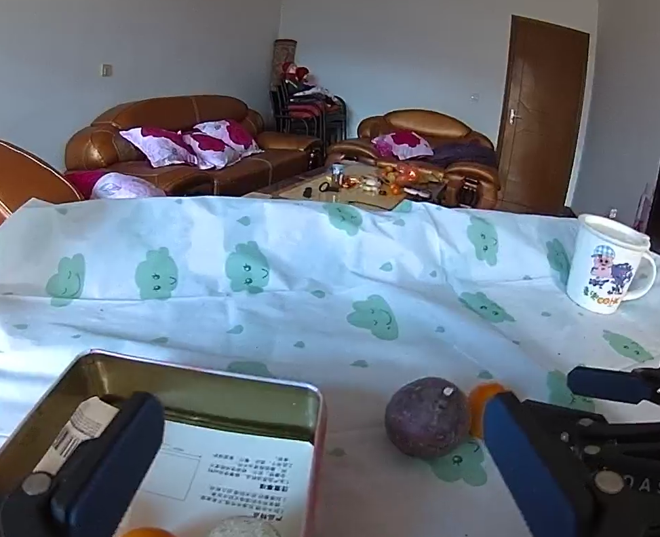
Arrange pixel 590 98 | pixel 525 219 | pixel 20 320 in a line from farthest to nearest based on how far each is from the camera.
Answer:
pixel 590 98 → pixel 525 219 → pixel 20 320

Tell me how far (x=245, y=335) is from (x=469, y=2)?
458.0 cm

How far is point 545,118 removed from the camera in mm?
3749

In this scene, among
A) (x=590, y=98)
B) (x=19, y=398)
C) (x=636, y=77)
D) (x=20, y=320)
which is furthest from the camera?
(x=590, y=98)

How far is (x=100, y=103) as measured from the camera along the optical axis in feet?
7.88

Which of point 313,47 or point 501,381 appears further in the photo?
point 313,47

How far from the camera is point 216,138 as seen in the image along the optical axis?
285.5cm

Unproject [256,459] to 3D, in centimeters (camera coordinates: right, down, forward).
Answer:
(-4.1, 10.7, 21.3)

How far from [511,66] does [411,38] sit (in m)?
1.10

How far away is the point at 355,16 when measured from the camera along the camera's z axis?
156.75 inches

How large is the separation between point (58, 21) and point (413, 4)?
3448mm

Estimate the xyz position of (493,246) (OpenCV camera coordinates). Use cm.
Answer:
(20.1, -2.8, 48.4)

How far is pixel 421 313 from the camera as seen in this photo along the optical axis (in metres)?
0.38

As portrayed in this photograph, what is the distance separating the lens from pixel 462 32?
3.69 meters

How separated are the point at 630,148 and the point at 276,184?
2851mm

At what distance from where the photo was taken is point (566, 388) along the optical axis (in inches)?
10.74

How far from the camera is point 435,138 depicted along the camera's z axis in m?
3.73

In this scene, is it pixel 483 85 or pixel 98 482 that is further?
pixel 483 85

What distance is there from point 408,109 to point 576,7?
2.30 metres

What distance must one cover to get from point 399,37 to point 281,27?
1404 mm

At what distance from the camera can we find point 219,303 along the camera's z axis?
1.216 ft

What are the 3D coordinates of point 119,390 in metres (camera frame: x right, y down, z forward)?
(-0.134, 0.077, 0.233)

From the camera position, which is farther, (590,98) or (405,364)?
(590,98)
